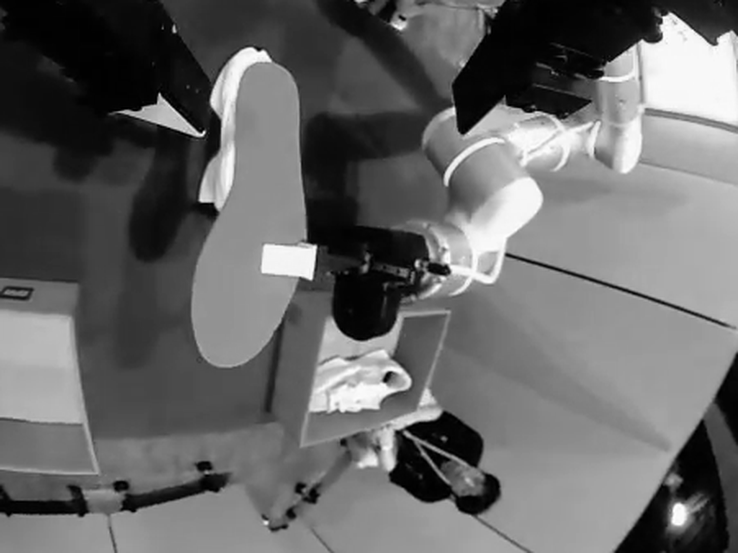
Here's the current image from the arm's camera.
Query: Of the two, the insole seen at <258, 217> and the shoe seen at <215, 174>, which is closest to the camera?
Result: insole
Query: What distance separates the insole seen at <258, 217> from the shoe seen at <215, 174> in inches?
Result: 12
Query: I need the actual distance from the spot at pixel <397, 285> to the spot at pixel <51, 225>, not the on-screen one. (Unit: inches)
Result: 21
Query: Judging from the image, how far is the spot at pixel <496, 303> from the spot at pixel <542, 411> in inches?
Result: 27
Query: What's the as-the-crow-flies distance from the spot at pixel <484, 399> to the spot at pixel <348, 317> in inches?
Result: 73
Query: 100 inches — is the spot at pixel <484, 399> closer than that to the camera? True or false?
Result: true
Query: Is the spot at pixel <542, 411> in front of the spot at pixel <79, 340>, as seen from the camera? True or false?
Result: false
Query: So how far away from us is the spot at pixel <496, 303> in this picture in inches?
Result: 72
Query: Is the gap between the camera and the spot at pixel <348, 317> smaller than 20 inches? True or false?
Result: true
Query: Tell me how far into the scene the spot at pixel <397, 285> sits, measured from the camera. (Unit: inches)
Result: 13
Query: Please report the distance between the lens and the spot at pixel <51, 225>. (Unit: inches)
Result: 14
